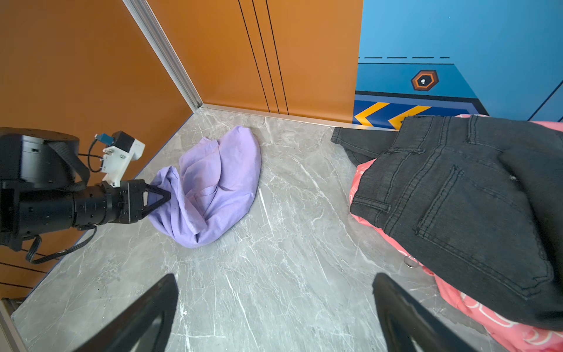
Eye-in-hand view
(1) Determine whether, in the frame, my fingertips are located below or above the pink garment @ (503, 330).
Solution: In the frame, the fingertips are above the pink garment @ (503, 330).
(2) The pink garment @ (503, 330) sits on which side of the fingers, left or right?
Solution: Looks like right.
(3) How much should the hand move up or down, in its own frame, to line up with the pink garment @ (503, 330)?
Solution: Go 0.173 meters down.
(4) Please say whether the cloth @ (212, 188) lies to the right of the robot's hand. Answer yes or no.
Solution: No
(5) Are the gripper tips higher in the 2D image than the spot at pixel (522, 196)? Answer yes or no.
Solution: No.
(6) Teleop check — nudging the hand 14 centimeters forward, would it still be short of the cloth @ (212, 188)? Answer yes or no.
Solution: Yes
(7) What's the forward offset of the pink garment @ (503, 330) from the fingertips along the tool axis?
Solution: 0.062 meters in the pointing direction.
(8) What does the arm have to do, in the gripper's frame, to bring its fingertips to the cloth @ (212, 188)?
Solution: It's 0.134 meters left, 0.143 meters down and 0.312 meters forward in the gripper's frame.
